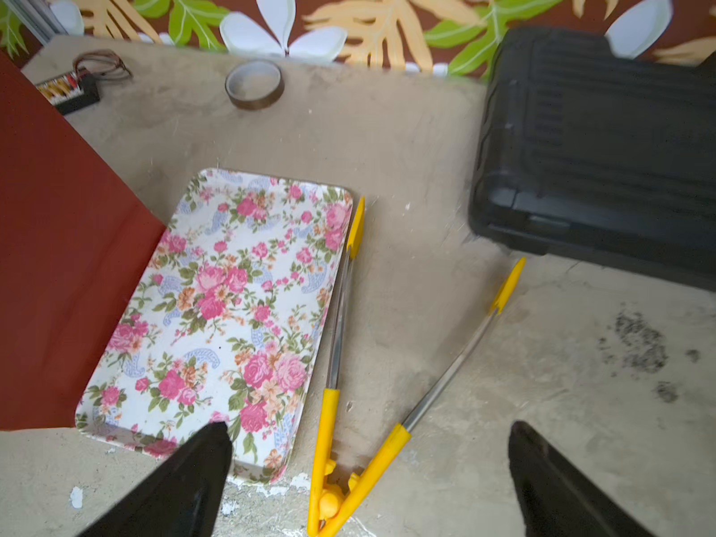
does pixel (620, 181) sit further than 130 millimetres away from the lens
Yes.

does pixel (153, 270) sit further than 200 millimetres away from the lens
Yes.

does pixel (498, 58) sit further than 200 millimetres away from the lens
Yes.

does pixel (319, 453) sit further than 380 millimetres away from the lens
No.

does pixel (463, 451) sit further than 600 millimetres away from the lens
No.

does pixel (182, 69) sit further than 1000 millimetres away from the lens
No.

